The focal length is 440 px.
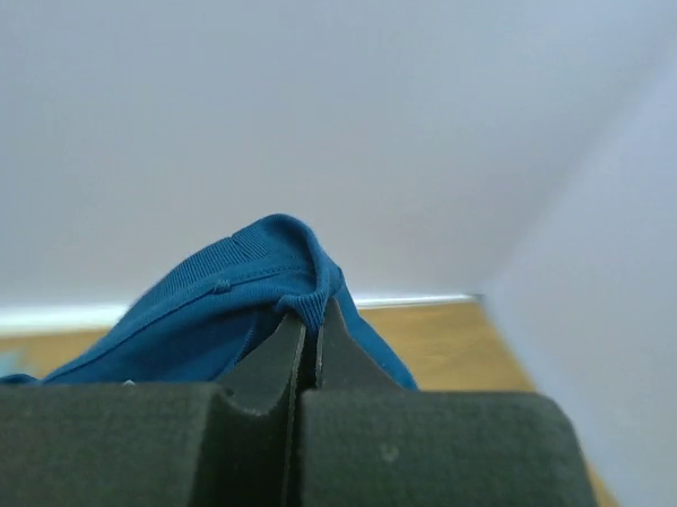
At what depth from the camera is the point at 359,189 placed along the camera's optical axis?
71.0 centimetres

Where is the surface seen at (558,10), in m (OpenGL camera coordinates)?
(0.300, 0.331, -0.597)

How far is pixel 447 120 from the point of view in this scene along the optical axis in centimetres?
67.0

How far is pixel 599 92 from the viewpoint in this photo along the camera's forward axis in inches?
29.07

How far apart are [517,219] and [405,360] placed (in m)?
0.38

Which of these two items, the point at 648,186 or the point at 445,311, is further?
the point at 445,311

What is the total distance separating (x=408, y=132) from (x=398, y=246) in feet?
0.83

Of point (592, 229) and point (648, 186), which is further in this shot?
point (592, 229)

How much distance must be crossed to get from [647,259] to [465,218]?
317 millimetres

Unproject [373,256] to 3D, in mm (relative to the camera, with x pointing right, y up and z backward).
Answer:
(67, -6, -846)

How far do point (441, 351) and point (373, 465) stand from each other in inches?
35.17

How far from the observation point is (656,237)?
0.76m

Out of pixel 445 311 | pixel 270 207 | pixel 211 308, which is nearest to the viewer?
pixel 211 308

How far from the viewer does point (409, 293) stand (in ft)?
3.21

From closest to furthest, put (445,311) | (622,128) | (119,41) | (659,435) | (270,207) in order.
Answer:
(119,41), (270,207), (659,435), (622,128), (445,311)

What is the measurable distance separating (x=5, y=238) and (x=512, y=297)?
95.5 cm

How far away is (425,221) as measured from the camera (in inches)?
32.51

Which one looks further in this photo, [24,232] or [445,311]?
[445,311]

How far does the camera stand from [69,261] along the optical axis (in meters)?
0.62

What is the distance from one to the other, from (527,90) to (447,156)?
6.06 inches

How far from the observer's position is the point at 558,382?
0.91 meters

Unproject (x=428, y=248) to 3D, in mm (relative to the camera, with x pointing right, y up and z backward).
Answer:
(182, 9, -892)

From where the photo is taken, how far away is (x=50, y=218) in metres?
0.56
